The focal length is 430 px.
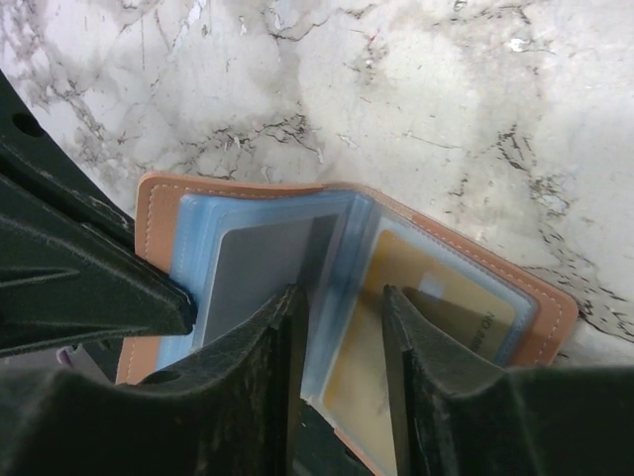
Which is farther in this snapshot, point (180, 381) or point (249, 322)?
point (249, 322)

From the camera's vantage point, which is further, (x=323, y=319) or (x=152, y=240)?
(x=323, y=319)

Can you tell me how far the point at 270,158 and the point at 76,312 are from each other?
9.6 cm

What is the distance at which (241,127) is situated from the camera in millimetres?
206

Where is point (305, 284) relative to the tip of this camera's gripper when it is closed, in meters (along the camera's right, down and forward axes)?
(-0.013, -0.003, 0.012)

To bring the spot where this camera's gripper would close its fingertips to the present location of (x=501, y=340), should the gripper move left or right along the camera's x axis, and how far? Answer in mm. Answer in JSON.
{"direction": "right", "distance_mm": 47}

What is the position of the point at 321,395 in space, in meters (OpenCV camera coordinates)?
(0.002, 0.068, 0.185)

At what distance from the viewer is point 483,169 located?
0.414ft

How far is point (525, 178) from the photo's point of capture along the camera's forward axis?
0.387ft

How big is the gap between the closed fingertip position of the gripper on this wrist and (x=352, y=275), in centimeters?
1.7

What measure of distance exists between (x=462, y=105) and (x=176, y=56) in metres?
0.170

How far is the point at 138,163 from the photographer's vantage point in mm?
285

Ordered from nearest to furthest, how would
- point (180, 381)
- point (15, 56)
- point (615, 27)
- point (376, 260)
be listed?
point (180, 381) → point (615, 27) → point (376, 260) → point (15, 56)

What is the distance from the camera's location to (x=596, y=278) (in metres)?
0.108

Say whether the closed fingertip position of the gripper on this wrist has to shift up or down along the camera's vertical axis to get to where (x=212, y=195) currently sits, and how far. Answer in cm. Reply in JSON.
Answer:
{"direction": "up", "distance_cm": 3.2}

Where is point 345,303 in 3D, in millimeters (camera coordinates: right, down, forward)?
(11, 26, 168)

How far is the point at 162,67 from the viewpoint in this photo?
0.247m

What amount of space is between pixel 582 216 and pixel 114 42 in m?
0.291

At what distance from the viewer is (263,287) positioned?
148 mm

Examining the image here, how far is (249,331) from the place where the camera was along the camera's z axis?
103 millimetres

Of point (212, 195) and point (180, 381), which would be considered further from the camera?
point (212, 195)

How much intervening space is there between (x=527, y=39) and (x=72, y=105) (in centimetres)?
34.3

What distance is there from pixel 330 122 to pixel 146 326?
0.097 meters

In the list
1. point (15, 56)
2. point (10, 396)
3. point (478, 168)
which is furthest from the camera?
point (15, 56)

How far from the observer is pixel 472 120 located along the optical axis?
12.7 centimetres

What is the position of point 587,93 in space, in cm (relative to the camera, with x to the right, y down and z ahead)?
(7.0, -3.7, 10.4)

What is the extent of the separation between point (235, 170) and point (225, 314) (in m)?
0.092
